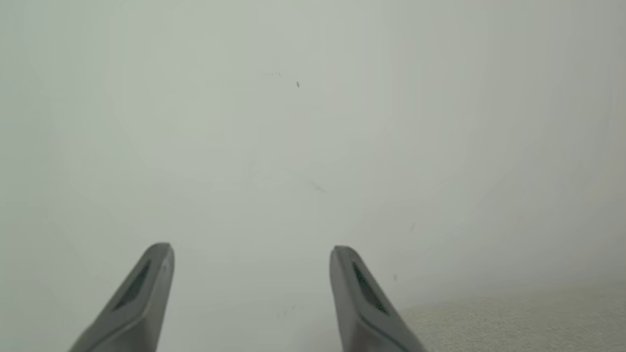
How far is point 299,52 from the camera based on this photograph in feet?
2.022

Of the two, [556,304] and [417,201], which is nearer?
[556,304]

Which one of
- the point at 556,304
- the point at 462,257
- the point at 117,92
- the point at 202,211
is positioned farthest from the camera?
the point at 462,257

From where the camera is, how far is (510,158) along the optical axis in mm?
695

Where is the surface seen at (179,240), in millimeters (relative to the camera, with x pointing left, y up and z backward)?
(224, -106, -644)

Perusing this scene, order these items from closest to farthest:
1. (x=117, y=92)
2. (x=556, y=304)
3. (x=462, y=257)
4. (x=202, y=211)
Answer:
(x=556, y=304) < (x=117, y=92) < (x=202, y=211) < (x=462, y=257)

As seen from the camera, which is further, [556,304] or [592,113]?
[592,113]

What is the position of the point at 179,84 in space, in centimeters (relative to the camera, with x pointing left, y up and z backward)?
(20.0, 13.7, -59.9)

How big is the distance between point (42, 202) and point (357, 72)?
541 millimetres

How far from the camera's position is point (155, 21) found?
1.896 feet

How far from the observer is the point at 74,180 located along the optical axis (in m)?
0.601

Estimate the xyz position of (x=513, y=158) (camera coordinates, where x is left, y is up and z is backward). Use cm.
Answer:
(-31.8, 2.6, -69.5)

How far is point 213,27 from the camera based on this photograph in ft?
1.941

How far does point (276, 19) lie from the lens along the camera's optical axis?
1.977 feet

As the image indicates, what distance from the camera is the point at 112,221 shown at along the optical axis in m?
0.622

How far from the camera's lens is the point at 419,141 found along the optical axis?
66.9 centimetres

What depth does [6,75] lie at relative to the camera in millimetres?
558

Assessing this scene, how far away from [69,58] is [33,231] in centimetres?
28.8

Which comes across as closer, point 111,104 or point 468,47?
point 111,104

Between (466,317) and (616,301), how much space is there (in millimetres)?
139

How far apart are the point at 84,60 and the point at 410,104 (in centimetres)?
49.1

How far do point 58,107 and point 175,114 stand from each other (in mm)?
179

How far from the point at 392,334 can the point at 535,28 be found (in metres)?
0.698
